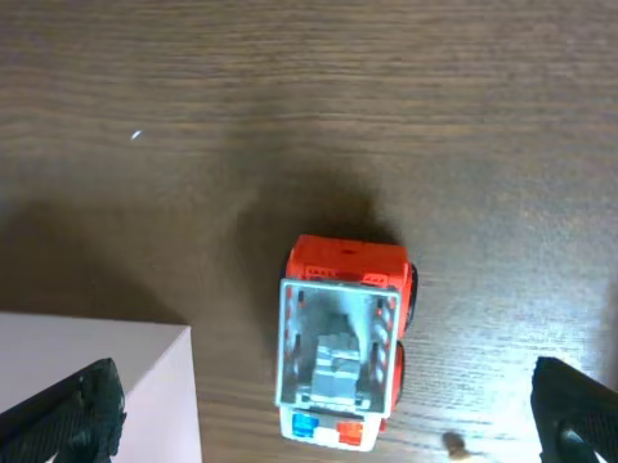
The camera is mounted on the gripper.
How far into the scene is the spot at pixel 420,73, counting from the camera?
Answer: 19.0 cm
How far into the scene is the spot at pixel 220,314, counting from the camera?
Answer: 23.6 cm
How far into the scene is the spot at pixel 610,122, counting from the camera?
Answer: 18.4 cm
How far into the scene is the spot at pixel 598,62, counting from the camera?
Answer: 17.9 cm
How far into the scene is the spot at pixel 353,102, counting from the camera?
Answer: 19.8 cm
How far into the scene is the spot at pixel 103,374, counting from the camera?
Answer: 9.3 cm
